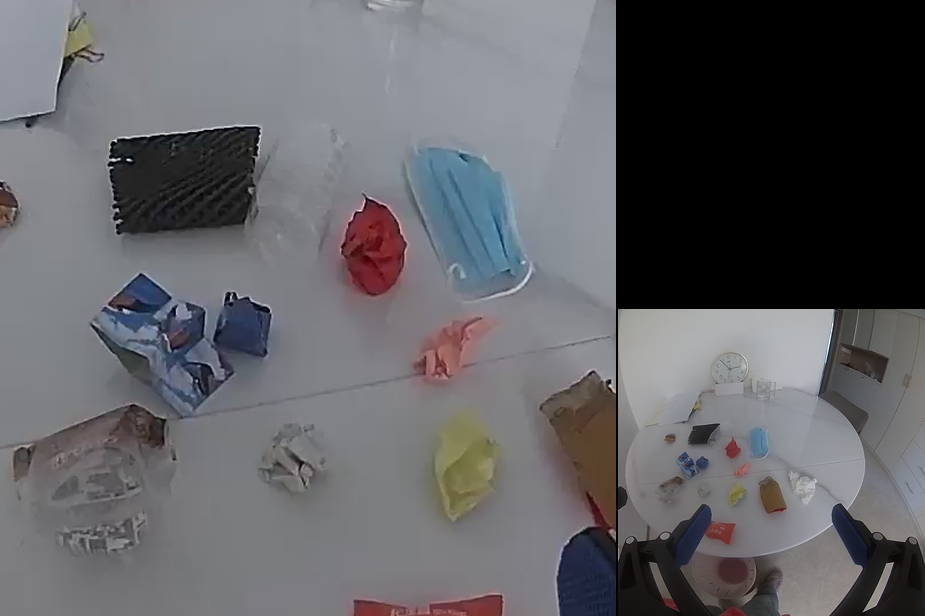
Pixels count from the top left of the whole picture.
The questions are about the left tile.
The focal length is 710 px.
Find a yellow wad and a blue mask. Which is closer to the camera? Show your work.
Yellow wad: at (467, 462), depth ≈ 40.3 cm
Blue mask: at (471, 218), depth ≈ 53.2 cm
Comparison: 40.3 < 53.2
Closer to the camera: yellow wad
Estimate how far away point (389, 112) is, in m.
0.669
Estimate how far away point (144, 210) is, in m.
0.533
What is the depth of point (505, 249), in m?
0.516
